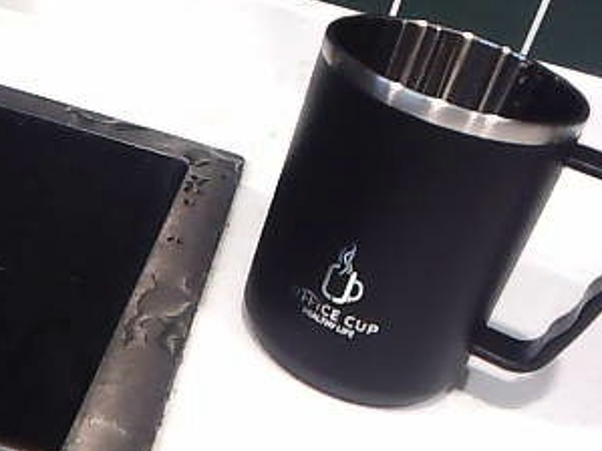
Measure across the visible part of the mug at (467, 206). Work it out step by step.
Real size ≈ 12.4 cm
Opposite edges: (403, 404), (517, 53)
Size in the image = √((517 - 403)² + (404 - 53)²) = 369 px
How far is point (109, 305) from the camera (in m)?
0.464
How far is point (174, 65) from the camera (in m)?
0.544
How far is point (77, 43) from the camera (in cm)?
54.1
